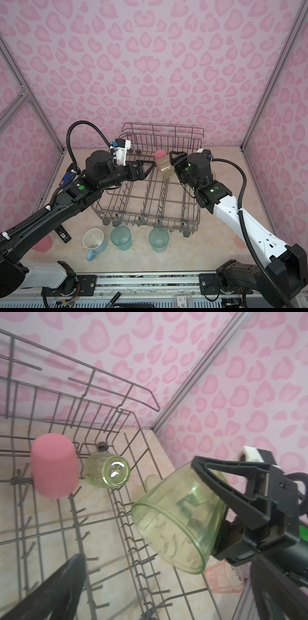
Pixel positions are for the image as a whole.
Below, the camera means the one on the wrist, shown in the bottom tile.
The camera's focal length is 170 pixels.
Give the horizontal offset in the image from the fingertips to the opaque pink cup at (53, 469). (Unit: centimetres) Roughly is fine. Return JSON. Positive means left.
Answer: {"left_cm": 19}
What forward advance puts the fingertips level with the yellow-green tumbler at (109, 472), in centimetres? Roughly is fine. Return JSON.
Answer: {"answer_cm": 26}
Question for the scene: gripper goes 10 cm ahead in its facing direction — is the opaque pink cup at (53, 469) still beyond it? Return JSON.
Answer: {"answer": true}
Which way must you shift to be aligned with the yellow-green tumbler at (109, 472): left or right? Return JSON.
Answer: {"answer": "left"}
